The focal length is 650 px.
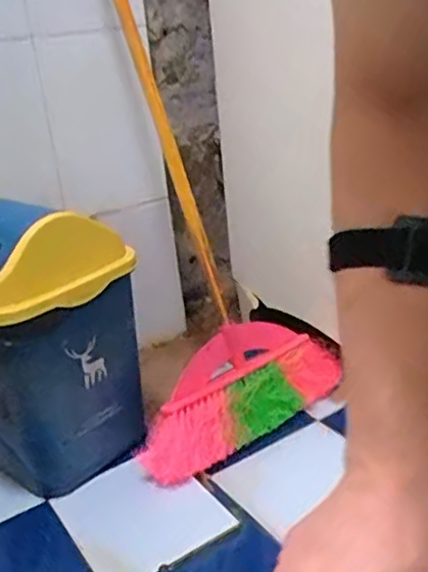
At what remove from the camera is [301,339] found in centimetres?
105.7

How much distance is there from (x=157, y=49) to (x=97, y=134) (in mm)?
184

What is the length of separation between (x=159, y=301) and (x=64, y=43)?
1.629ft

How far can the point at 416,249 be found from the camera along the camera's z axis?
0.34 m

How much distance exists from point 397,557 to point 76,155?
0.93 m

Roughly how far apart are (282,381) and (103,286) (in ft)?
1.12

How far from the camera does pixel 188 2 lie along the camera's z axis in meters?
1.16

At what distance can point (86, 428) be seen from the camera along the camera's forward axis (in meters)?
0.88

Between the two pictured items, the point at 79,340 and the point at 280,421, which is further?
the point at 280,421

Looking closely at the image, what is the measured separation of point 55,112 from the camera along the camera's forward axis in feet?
3.37

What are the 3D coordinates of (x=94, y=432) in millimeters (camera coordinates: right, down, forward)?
(-165, 203, 896)

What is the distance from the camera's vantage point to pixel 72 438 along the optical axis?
87.3 centimetres

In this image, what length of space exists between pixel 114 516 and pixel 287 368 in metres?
0.34

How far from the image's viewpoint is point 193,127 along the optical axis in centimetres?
122.0

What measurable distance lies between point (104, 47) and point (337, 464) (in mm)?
822

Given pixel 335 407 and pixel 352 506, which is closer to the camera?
pixel 352 506

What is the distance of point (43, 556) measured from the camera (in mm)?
877

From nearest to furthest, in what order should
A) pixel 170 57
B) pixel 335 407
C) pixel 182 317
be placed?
pixel 335 407 < pixel 170 57 < pixel 182 317

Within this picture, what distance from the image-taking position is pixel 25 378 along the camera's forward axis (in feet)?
2.56

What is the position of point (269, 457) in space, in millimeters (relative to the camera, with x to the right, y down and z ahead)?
(83, 256, 966)

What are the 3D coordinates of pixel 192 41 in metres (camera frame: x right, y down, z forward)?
(-0.039, -0.448, 1.184)

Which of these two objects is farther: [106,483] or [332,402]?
[332,402]

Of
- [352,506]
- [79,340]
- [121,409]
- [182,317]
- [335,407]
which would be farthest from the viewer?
[182,317]
